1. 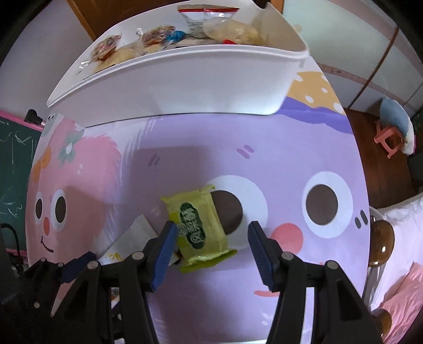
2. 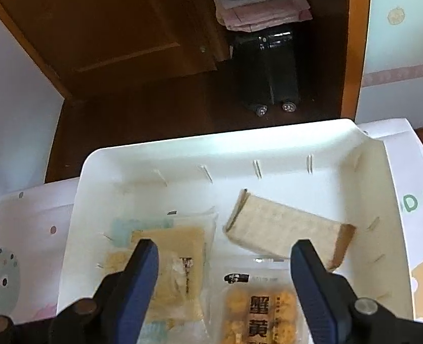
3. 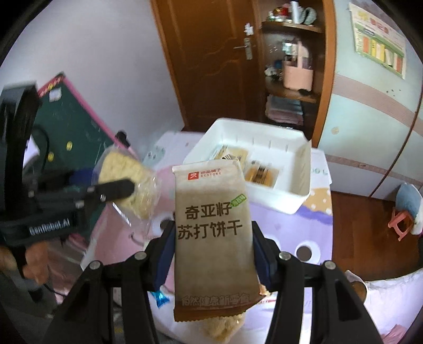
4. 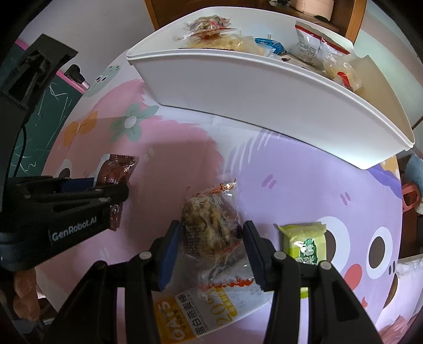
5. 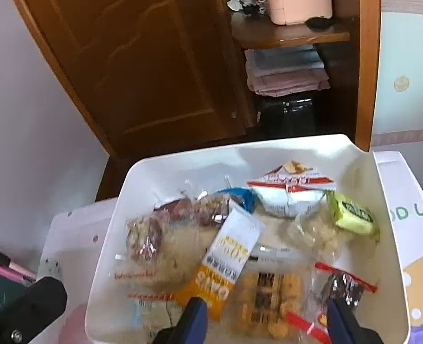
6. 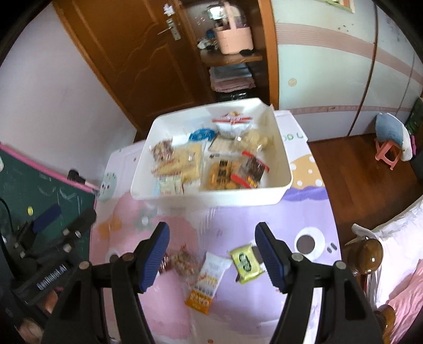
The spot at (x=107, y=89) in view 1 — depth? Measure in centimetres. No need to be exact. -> 11 cm
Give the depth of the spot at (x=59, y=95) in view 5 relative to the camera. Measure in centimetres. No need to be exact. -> 131 cm
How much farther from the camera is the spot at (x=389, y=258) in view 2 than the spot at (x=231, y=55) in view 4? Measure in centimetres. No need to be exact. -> 14 cm
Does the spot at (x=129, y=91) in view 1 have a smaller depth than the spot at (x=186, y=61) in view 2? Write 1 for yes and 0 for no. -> 1
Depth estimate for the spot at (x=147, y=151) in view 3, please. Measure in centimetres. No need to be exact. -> 132 cm
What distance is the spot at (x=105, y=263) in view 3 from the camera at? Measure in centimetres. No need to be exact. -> 35 cm
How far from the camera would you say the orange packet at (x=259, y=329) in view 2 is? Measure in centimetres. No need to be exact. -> 25 cm
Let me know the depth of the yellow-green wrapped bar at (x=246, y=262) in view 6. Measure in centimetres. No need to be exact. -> 26 cm
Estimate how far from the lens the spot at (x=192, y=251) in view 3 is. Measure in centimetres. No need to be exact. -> 10 cm
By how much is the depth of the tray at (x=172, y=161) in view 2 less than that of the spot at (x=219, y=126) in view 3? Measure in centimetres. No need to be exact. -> 19 cm
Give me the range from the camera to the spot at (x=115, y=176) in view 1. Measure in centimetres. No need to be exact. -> 16 cm
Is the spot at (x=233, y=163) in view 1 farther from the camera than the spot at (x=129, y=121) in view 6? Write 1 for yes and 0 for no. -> 0
